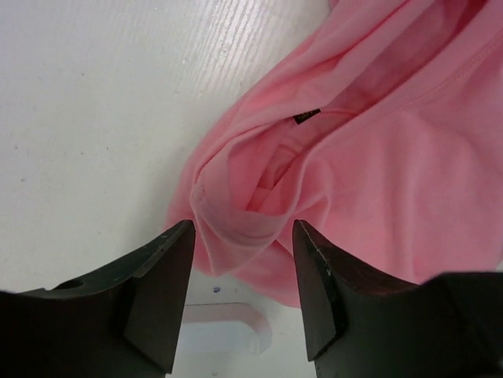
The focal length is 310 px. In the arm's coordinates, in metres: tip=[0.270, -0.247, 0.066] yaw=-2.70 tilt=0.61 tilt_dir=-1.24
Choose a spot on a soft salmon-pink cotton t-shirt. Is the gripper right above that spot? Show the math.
Soft salmon-pink cotton t-shirt: at (394, 169)
Going straight down, the gripper lands at: (239, 212)
Offset right in the image ≈ 0.099 m
Offset up in the image ≈ 0.014 m
Image right, in the arm's axes = (cos(yaw), sin(yaw)) = (cos(-2.70), sin(-2.70)) = (-0.904, -0.427)
Image up, in the arm's axes = (-sin(yaw), cos(yaw)) = (0.427, -0.904)
Move = offset right × image right + offset up × image up = 0.099 × (-0.904, -0.427) + 0.014 × (0.427, -0.904) = (-0.084, -0.055) m
Goal = tip + move = (0.270, -0.247) + (-0.084, -0.055) = (0.186, -0.302) m
Distance to move = √((-0.084)² + (-0.055)²) = 0.100 m
Lined up (within 0.02 m)? 0.100 ≥ 0.02, so no
